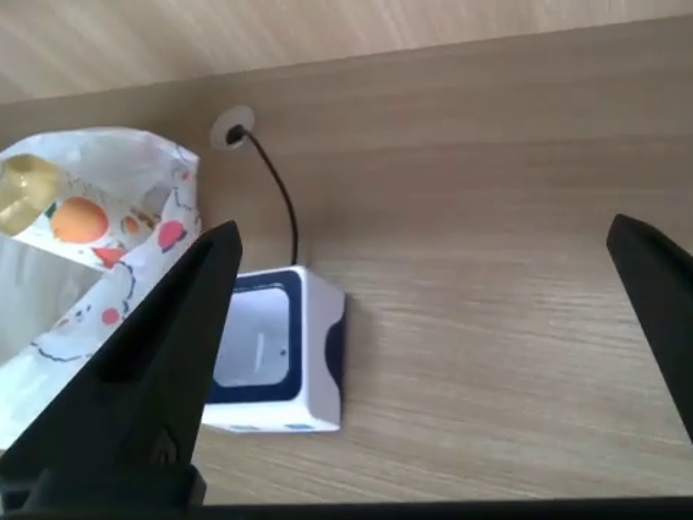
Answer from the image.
Prompt: Is the surface at (20, 493) nearer to the point the photo was taken from than the surface at (347, 256)? (Y/N)
Response: Y.

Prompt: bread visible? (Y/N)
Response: N.

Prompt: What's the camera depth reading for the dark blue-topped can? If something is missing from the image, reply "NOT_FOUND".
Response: NOT_FOUND

Prompt: How far does the camera sit from the surface at (677, 379)?
Response: 86 millimeters.

